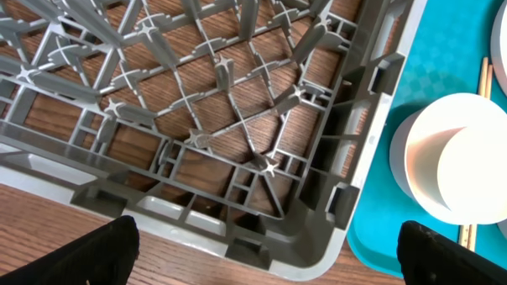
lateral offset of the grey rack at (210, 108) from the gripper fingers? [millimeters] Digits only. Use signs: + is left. 57
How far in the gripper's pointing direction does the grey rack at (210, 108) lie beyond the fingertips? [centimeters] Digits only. 17.7
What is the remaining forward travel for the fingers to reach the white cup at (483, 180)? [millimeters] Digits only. 98
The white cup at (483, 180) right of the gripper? Yep.
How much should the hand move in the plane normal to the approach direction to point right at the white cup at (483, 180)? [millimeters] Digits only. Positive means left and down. [-162, 48]
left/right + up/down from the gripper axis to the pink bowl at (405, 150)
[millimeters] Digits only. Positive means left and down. [-120, 46]
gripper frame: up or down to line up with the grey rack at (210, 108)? down
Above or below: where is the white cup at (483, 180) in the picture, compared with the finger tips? Above.
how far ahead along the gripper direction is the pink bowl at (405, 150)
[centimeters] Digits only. 13.9
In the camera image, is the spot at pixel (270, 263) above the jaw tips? Nope.
